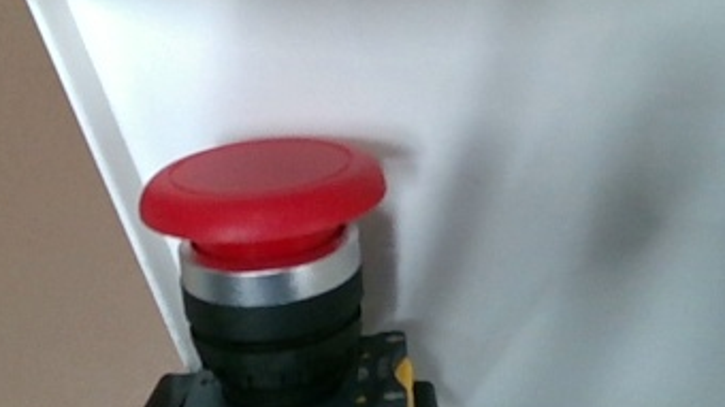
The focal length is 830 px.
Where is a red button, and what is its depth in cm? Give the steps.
Location: (256, 205)
Edge pixels: (141, 204), (376, 204)
Size in the image = 376 - 141 = 235 px
Real size ≈ 3.7 cm
Depth = focal length · real size / size in the image = 830 · 3.7 / 235 = 13.1 cm
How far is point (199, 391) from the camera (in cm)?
13.5
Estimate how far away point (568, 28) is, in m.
0.148
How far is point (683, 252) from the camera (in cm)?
17.3
